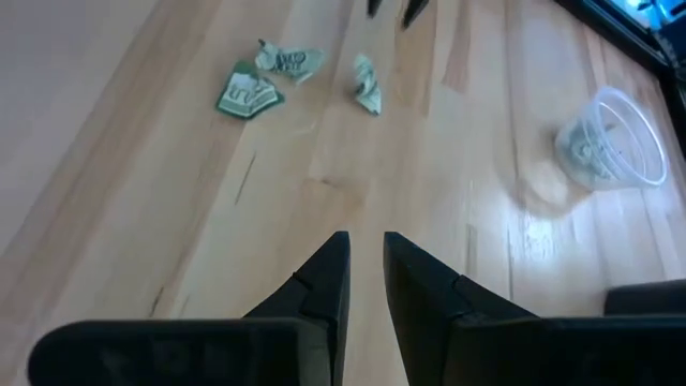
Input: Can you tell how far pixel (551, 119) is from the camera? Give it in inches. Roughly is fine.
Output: 15 inches
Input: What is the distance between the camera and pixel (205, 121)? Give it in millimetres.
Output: 203 millimetres
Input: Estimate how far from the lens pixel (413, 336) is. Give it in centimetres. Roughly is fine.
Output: 8 centimetres
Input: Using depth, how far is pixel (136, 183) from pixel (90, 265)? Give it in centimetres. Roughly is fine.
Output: 4 centimetres
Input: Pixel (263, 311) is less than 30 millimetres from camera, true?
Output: no
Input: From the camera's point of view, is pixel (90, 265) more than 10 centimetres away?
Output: yes
